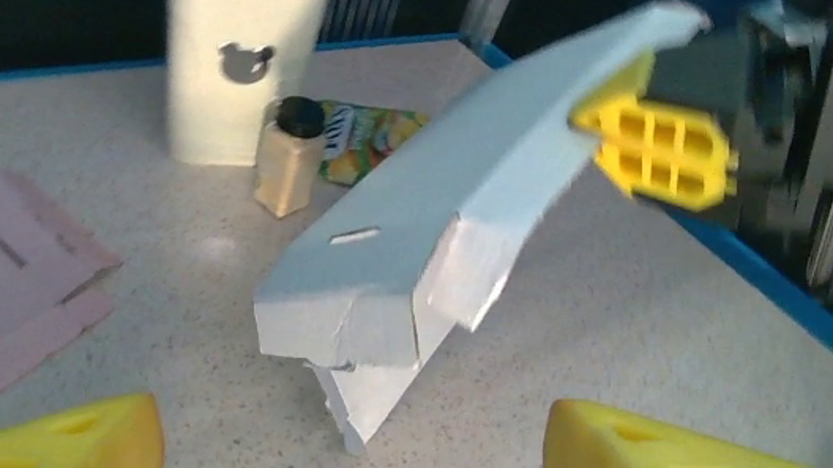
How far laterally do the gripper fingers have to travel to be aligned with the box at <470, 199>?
0.043 m right
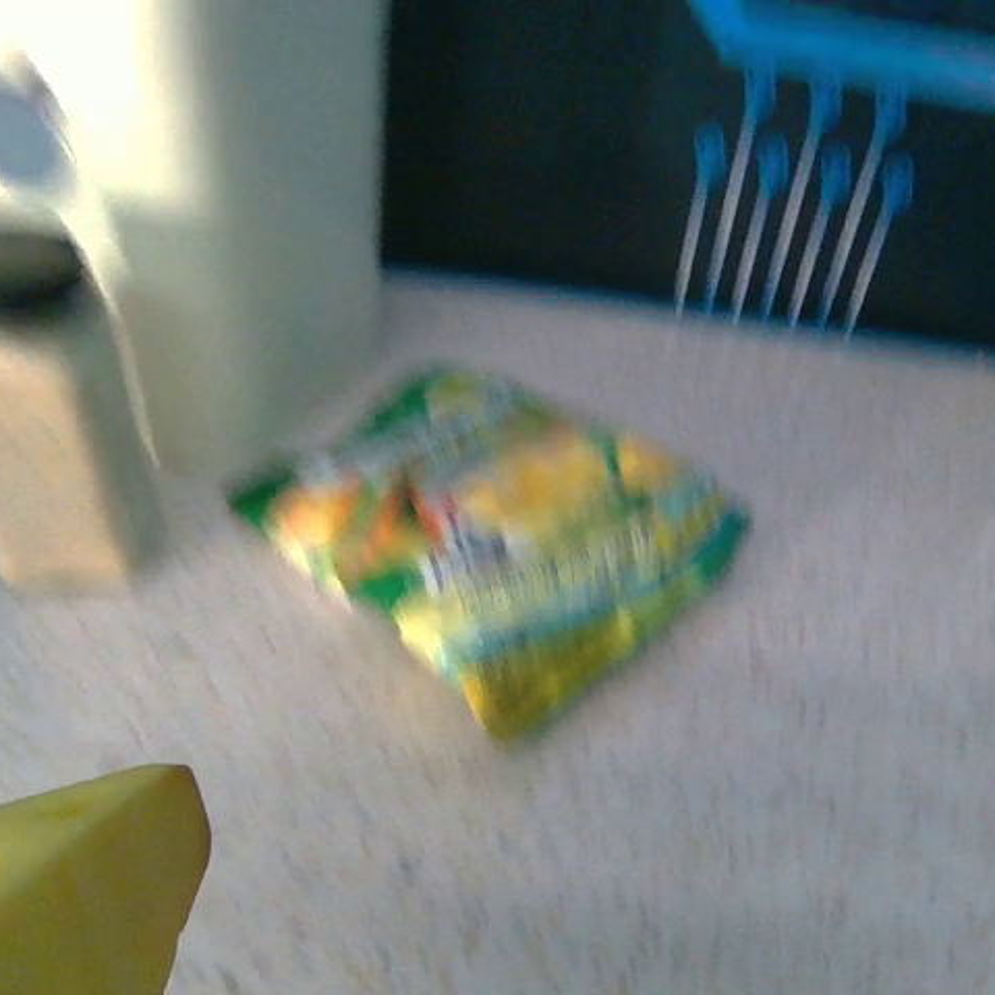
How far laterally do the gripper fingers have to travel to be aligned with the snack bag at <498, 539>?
0.031 m left
